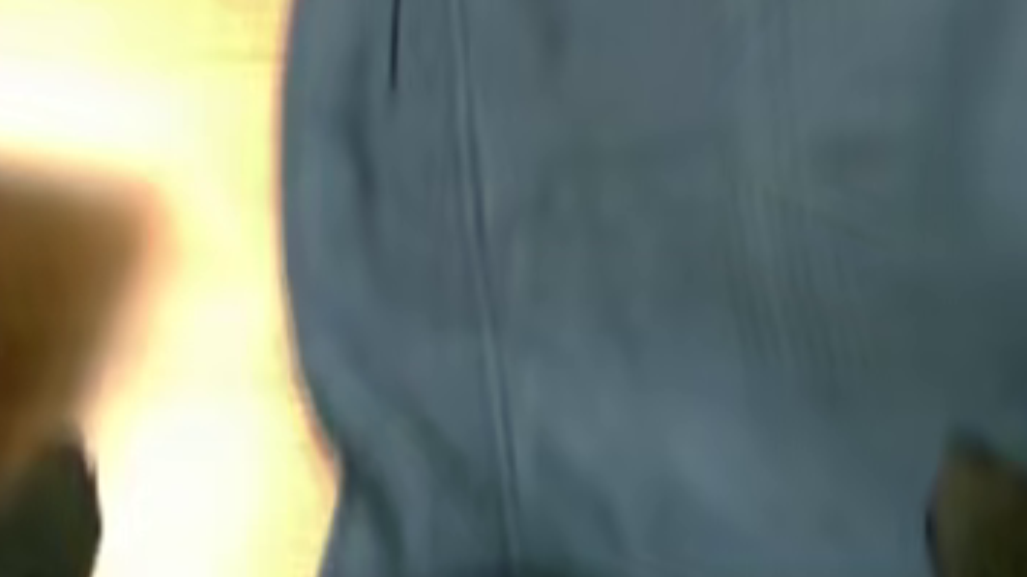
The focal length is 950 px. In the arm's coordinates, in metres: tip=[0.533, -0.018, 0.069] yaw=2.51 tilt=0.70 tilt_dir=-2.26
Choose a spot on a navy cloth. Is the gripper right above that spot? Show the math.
Navy cloth: at (863, 120)
Spot straight below the gripper: (493, 437)
Error right in the image ≈ 0.076 m
Error up in the image ≈ 0.064 m
Image right, in the arm's axes = (cos(yaw), sin(yaw)) = (cos(2.51), sin(2.51)) = (-0.807, 0.590)
Image up, in the arm's axes = (-sin(yaw), cos(yaw)) = (-0.590, -0.807)
Move = error right * image right + error up * image up = 0.076 * (-0.807, 0.590) + 0.064 * (-0.590, -0.807) = (-0.099, -0.007) m
Goal = tip + move = (0.533, -0.018) + (-0.099, -0.007) = (0.434, -0.025) m
Length of the move = sqrt((-0.099)^2 + (-0.007)^2) = 0.099 m
Lined up (within 0.02 m)? 0.099 >= 0.02, so no
